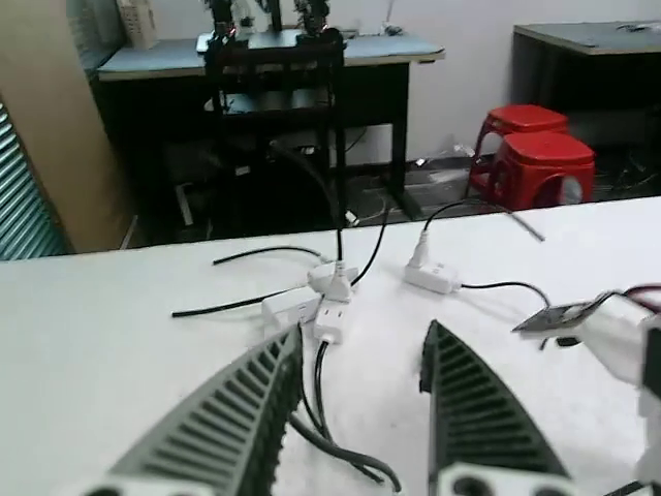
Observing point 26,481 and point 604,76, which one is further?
point 604,76

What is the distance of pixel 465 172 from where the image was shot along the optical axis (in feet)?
7.652

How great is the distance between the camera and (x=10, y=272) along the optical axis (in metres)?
0.595

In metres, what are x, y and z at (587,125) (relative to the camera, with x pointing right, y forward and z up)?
(1.198, 2.195, 0.589)

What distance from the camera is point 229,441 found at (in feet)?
0.285

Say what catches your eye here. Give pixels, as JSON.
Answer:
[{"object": "dark desk", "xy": [374, 95]}]

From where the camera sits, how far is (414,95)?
90.48 inches

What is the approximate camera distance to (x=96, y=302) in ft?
1.696

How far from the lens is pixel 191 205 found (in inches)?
75.99

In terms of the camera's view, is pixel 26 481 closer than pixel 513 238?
Yes

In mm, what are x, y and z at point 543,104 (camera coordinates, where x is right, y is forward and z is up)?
(985, 2172, 679)

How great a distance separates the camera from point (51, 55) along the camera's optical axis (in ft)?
4.057

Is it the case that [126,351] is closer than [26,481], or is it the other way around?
[26,481]

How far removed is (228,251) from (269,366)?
0.475 meters

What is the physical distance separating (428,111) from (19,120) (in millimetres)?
1802

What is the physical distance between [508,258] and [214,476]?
0.454 m

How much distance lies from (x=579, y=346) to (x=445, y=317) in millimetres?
107

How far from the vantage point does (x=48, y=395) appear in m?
0.407
